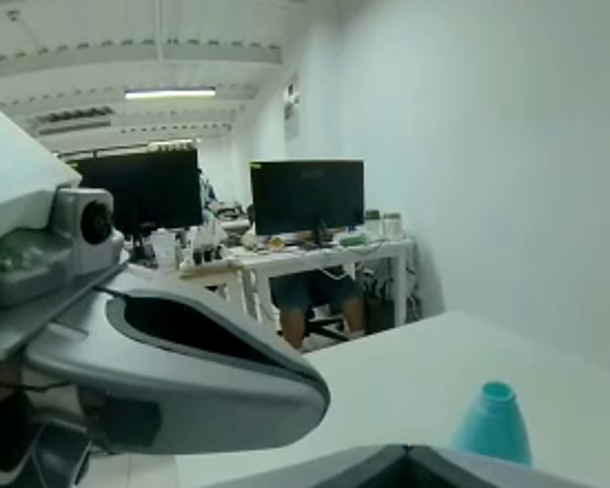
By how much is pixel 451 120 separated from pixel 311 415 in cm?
169.8

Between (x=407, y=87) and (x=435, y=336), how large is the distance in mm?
1675

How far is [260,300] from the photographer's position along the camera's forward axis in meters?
1.516

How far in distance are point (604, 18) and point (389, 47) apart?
4.447 ft

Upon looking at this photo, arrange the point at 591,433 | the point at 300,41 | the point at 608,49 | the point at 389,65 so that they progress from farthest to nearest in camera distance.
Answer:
the point at 300,41 → the point at 389,65 → the point at 608,49 → the point at 591,433

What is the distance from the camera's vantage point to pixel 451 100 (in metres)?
1.489

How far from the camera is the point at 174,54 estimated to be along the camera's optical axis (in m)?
3.770

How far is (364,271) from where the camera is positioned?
84.56 inches

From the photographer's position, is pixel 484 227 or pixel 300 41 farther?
pixel 300 41

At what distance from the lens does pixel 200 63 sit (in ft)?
12.954

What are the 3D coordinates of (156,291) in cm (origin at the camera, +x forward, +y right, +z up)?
(15.7, -6.9, -2.1)

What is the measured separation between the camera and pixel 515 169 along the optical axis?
1175 millimetres

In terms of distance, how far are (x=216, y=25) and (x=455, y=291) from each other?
143.01 inches

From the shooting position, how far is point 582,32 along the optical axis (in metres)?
0.822

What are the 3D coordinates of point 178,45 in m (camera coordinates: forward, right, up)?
(3.764, -1.548, 2.265)

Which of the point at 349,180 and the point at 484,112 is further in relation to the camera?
the point at 349,180

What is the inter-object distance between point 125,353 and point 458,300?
5.667 feet

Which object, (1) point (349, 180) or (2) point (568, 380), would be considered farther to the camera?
(1) point (349, 180)

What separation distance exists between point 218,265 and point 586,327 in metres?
1.494

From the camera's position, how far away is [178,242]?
1.585 m

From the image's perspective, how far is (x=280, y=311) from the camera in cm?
191.3

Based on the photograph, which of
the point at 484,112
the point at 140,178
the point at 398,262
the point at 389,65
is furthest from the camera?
the point at 389,65

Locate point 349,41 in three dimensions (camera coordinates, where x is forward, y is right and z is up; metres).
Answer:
(2.409, 0.261, 1.555)
